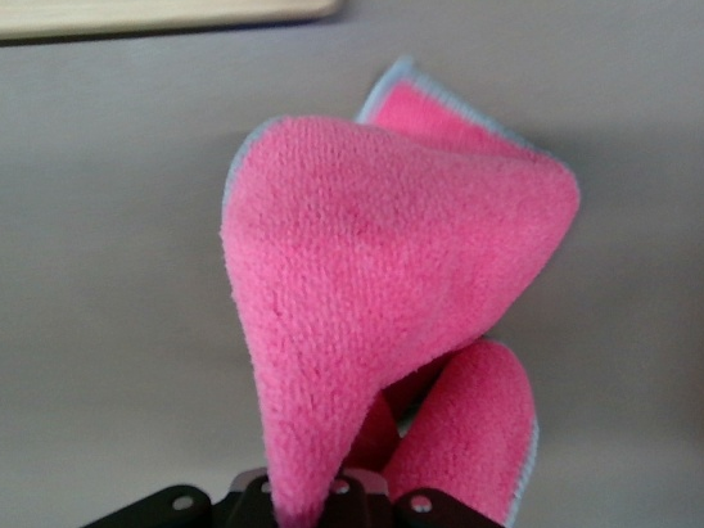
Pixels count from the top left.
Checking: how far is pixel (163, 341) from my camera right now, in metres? 0.223 metres.
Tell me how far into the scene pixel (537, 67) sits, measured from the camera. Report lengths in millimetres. 183 millimetres.
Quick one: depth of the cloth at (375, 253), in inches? 5.3 inches.
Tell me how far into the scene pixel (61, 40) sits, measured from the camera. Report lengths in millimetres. 182 millimetres.
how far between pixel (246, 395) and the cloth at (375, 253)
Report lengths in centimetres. 13.0 centimetres.
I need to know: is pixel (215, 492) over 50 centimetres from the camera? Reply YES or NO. NO.
